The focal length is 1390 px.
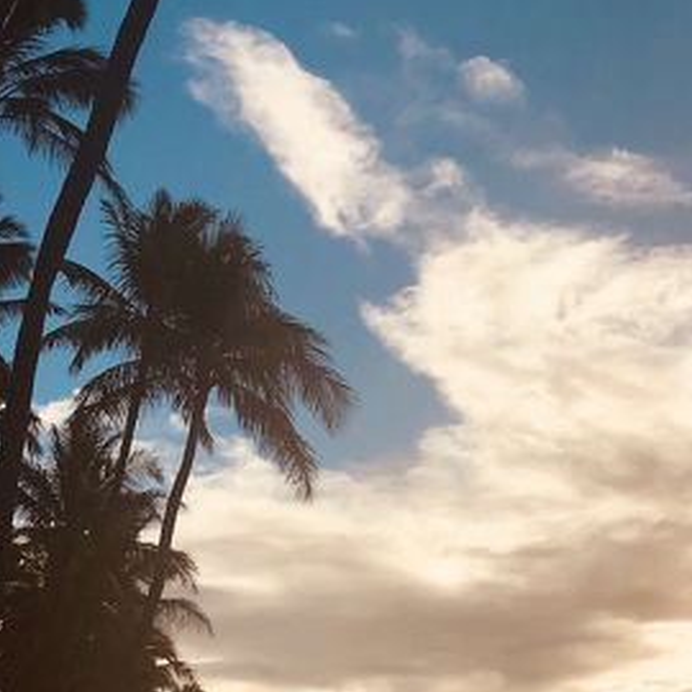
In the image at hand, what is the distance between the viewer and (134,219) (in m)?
36.4

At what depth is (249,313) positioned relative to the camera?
3571 cm

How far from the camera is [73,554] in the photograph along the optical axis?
39104 millimetres

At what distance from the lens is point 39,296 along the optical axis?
1706 centimetres

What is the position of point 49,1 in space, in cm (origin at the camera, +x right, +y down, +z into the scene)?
(-520, -612, 2475)

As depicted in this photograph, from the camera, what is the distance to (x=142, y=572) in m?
44.3

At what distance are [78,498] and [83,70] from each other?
19957 millimetres

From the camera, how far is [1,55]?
24.4 m

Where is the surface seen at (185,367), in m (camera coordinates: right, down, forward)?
(-4.07, 0.48, 36.97)

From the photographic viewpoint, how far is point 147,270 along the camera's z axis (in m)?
36.0

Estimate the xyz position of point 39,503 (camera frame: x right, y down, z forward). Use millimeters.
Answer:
(-8741, 4424, 42268)

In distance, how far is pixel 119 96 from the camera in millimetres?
17296

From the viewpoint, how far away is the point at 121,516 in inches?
1620
